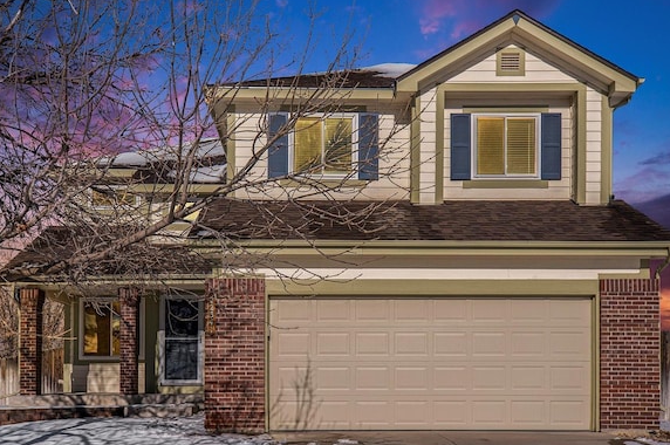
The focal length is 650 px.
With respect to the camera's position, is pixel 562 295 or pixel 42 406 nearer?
pixel 562 295

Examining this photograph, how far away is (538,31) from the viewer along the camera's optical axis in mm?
13252

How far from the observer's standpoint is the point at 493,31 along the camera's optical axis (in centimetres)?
1326

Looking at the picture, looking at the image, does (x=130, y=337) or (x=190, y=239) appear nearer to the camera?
(x=190, y=239)

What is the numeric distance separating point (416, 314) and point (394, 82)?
4828 millimetres

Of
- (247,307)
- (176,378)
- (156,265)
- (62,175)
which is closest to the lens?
(62,175)

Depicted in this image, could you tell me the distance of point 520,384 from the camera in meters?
11.7

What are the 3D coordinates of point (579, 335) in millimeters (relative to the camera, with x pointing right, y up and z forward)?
(4390, -2032, 11744)

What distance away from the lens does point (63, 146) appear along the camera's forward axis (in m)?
6.98

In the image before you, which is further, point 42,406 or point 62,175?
point 42,406

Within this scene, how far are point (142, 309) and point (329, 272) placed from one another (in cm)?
688

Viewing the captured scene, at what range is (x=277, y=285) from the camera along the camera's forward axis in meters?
11.5

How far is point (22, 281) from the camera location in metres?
14.4

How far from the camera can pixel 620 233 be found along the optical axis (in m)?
11.6

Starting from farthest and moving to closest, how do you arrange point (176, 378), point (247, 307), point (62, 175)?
point (176, 378)
point (247, 307)
point (62, 175)

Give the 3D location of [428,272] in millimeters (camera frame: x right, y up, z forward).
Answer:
(1668, -892, 11657)

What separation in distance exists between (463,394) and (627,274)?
361 centimetres

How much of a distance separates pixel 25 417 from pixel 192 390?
383 cm

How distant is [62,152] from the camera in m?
7.01

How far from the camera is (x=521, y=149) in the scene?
534 inches

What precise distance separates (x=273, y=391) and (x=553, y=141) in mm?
7551

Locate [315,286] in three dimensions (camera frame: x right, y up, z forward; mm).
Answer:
(-344, -1133, 11520)

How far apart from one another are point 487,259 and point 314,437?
4.34 meters
